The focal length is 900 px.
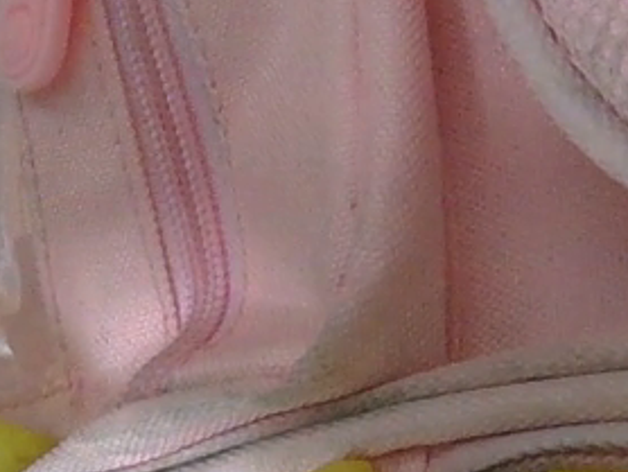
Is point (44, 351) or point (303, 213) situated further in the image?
point (44, 351)

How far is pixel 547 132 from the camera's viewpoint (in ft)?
0.313

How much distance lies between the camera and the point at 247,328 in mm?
110

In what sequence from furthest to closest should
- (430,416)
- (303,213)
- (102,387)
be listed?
(102,387)
(303,213)
(430,416)

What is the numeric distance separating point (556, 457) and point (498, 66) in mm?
43

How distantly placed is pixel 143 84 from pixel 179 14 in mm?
11

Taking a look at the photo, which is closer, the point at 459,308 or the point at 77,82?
the point at 459,308

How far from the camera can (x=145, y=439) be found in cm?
10.1

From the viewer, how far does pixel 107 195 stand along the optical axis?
0.422 ft

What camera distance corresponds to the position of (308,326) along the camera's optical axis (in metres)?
0.102

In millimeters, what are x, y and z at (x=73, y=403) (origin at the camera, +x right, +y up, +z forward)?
(-33, -23, 133)

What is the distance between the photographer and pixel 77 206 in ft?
0.435

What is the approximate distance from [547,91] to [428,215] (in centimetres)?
2.4

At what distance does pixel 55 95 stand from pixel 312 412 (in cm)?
6.8

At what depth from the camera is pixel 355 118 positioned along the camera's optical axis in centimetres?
10.1

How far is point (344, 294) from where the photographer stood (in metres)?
0.096

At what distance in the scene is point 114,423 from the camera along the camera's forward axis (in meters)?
0.105

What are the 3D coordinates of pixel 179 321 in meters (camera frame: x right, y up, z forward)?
(-0.017, -0.011, 0.120)

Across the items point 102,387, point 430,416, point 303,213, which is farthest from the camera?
point 102,387

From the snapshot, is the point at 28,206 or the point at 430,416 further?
the point at 28,206

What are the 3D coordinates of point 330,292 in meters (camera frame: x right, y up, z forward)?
(0.002, -0.006, 0.100)

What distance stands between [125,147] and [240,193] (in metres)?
0.021
